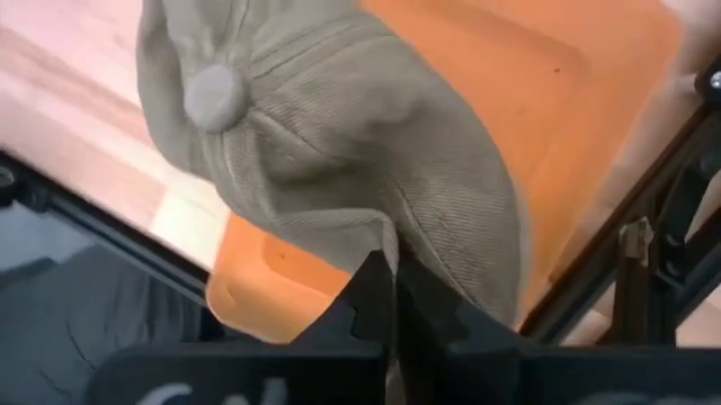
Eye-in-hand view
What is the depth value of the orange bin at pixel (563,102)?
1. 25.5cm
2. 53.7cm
1
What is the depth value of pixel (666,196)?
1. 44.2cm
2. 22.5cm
2
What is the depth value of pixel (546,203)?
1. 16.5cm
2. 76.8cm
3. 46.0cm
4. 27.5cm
4
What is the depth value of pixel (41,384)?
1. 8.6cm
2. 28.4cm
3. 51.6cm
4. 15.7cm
3
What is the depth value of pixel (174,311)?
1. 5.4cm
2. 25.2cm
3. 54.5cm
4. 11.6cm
3
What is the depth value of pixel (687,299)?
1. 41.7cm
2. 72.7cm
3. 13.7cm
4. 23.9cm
4
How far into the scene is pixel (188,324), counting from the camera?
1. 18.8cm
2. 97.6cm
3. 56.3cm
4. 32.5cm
3
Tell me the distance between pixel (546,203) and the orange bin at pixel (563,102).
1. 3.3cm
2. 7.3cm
2
